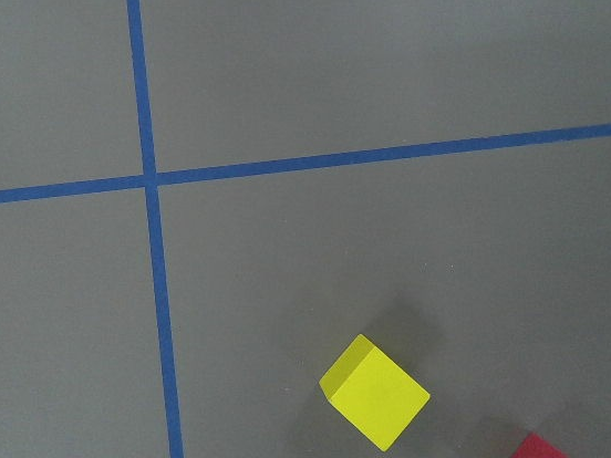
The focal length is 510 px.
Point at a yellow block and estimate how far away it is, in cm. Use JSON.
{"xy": [366, 386], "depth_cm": 34.7}
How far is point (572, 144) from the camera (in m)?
0.413
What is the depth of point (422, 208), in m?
0.408
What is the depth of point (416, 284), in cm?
40.3
